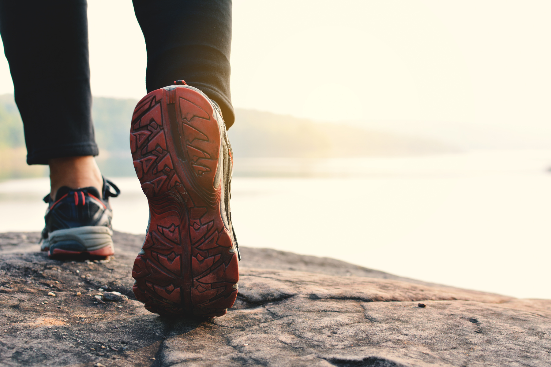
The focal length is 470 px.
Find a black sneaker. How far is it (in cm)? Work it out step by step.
Position in the image: (79, 223)
Opposite edges: (52, 257), (112, 182)
Size in the image = sqrt((112 - 52)^2 + (257 - 182)^2) = 96 px
Actual size: about 11.8 cm
Depth = focal length * actual size / size in the image = 470 * 11.8 / 96 = 57.8 cm
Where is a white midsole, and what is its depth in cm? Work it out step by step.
Position in the image: (82, 236)
Opposite edges: (43, 240), (112, 235)
Size in the image = sqrt((112 - 43)^2 + (240 - 235)^2) = 69 px
Actual size: about 8.5 cm
Depth = focal length * actual size / size in the image = 470 * 8.5 / 69 = 57.9 cm
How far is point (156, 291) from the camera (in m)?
0.400
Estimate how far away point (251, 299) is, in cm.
51.1
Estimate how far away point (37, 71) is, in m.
0.566
